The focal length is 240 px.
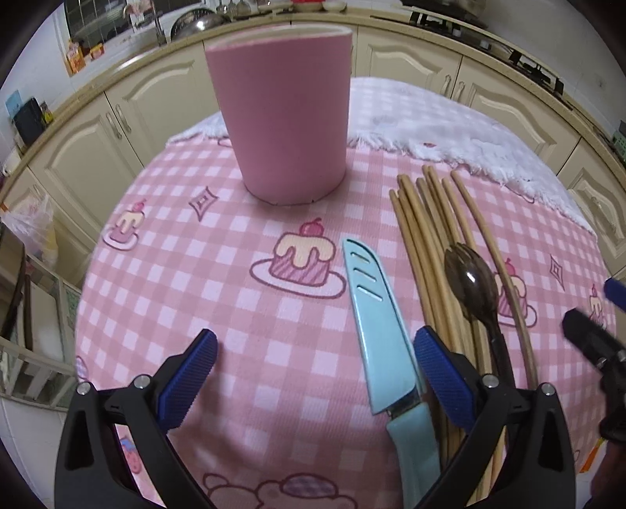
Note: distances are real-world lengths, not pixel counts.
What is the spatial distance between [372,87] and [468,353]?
33.0cm

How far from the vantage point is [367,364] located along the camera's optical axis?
110 millimetres

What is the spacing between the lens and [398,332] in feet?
0.385

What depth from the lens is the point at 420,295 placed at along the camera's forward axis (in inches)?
5.07

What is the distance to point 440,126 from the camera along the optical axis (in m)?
0.215

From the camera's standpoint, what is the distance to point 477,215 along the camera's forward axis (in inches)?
6.03

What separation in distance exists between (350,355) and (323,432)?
0.139 feet

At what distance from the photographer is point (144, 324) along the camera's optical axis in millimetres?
120

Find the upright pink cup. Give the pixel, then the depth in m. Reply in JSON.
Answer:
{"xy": [280, 114], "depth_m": 0.102}

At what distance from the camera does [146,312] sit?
12.4 cm

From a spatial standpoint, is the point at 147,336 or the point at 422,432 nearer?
the point at 422,432

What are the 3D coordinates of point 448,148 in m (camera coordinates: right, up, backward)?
(0.128, 0.109, -0.188)

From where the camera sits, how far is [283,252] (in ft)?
0.471

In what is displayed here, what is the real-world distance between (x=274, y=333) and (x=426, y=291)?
87mm

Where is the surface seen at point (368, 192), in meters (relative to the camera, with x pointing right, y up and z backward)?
(0.038, 0.050, -0.166)

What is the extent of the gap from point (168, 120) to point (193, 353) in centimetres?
106.6

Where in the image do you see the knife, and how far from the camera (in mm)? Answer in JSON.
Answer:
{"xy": [385, 352], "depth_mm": 112}

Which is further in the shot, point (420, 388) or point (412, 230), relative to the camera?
point (412, 230)
